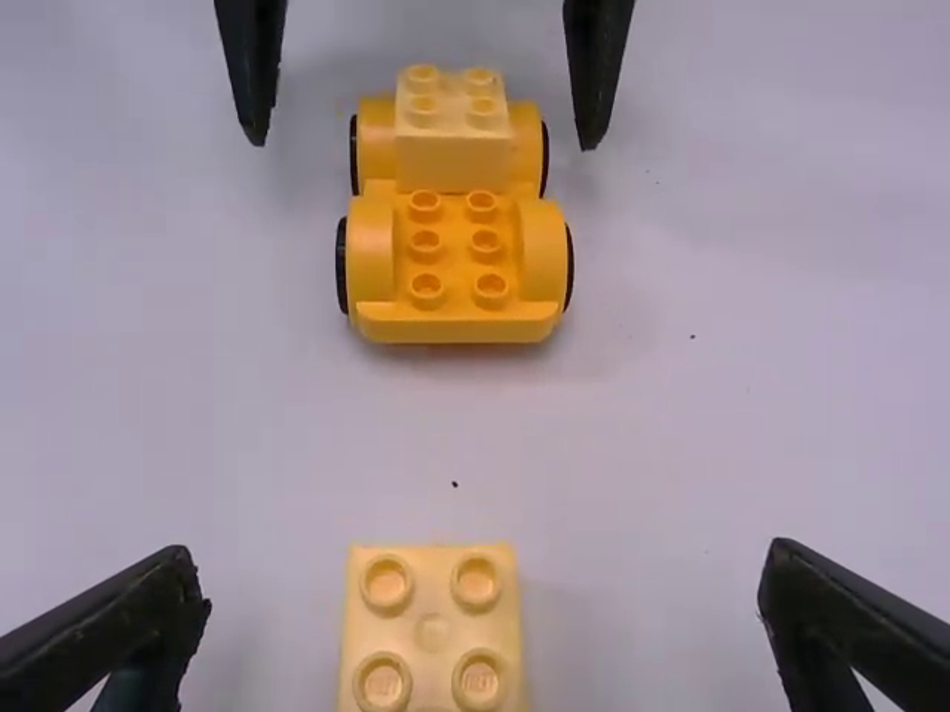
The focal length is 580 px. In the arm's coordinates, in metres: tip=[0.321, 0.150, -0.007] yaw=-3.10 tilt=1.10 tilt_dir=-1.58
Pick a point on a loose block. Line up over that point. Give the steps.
Loose block: pixel (431, 631)
Spot straight below the gripper: (475, 596)
Gap right in the image: about -0.007 m
Gap up in the image: about -0.006 m
Image right, in the arm's axes = (cos(yaw), sin(yaw)) = (cos(-3.10), sin(-3.10)) = (-0.999, -0.042)
Image up, in the arm's axes = (-sin(yaw), cos(yaw)) = (0.042, -0.999)
Move = gap right * image right + gap up * image up = -0.007 * (-0.999, -0.042) + (-0.006) * (0.042, -0.999) = (0.007, 0.006) m
Goal = tip + move = (0.321, 0.150) + (0.007, 0.006) = (0.328, 0.156) m
Length of the move = sqrt(0.007^2 + 0.006^2) = 0.009 m
Lined up to begin with (within 0.02 m)? 0.009 < 0.02, so yes
